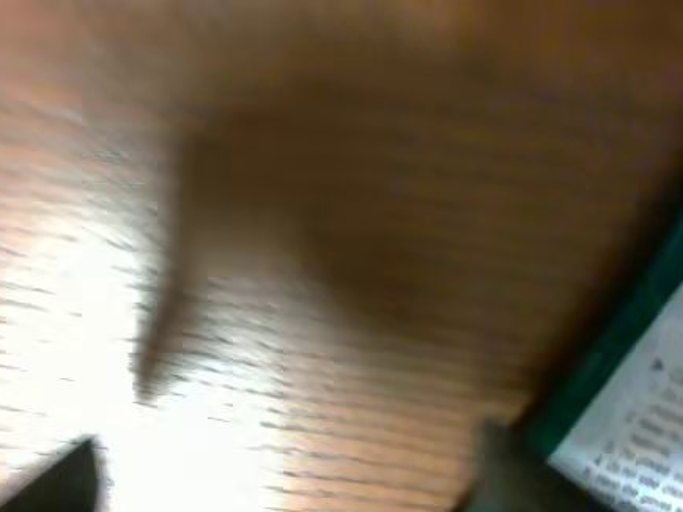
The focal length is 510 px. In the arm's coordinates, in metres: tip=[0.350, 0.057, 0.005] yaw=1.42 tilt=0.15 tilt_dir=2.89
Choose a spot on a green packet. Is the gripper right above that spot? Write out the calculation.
Green packet: at (658, 427)
Going straight down, the gripper lands at: (277, 422)
Gap right in the image ≈ 0.072 m
Gap up in the image ≈ 0.007 m
Image right, in the arm's axes = (cos(yaw), sin(yaw)) = (cos(1.42), sin(1.42)) = (0.150, 0.989)
Image up, in the arm's axes = (-sin(yaw), cos(yaw)) = (-0.989, 0.150)
Move = gap right · image right + gap up · image up = 0.072 · (0.150, 0.989) + 0.007 · (-0.989, 0.150) = (0.004, 0.072) m
New position = tip + move = (0.350, 0.057) + (0.004, 0.072) = (0.354, 0.129) m
Distance to move = √(0.004² + 0.072²) = 0.072 m
Lined up (within 0.02 m)? 0.072 ≥ 0.02, so no
